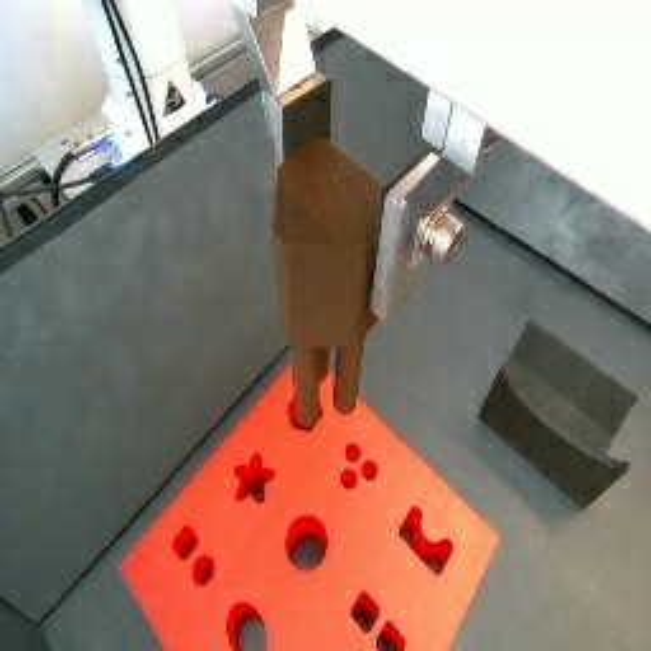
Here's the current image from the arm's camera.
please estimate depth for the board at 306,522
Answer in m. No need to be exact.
0.36 m

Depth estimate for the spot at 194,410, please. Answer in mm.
432 mm

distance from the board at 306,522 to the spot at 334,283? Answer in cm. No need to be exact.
27 cm

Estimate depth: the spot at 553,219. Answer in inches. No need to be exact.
21 in

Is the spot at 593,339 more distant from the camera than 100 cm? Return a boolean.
false

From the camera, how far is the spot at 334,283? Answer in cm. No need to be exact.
13 cm

